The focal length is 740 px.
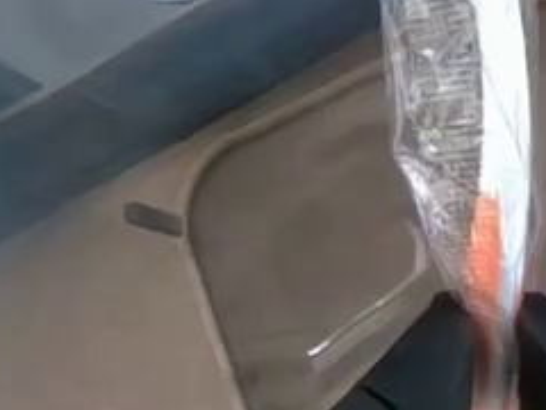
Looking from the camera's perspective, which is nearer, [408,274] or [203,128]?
[408,274]

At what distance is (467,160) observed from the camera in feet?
0.309

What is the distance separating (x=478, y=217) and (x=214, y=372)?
0.104 metres

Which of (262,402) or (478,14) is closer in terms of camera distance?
(478,14)

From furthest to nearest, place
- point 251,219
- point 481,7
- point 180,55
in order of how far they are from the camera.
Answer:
point 251,219 → point 180,55 → point 481,7

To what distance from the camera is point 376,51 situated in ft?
0.612

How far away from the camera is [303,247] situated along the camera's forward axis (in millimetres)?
184

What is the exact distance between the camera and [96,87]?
0.548ft

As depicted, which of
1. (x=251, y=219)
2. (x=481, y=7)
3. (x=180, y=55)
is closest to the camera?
(x=481, y=7)

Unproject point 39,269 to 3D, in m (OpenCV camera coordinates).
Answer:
(-0.058, 0.016, 0.202)

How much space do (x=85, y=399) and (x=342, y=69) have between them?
0.338ft

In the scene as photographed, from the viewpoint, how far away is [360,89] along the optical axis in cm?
18.7

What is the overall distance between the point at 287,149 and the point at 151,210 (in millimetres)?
38

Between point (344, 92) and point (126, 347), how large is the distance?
0.083m

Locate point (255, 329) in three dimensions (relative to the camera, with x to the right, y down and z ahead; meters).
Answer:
(-0.003, 0.030, 0.183)

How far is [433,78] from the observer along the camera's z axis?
92 millimetres

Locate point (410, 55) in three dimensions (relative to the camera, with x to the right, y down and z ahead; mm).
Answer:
(17, -19, 92)

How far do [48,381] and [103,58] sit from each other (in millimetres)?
84

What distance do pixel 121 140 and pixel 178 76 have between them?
0.93 inches

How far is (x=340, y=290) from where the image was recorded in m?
0.178

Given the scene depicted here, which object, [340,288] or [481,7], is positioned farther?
[340,288]

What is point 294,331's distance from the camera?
0.589ft

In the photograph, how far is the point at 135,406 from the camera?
18.7cm
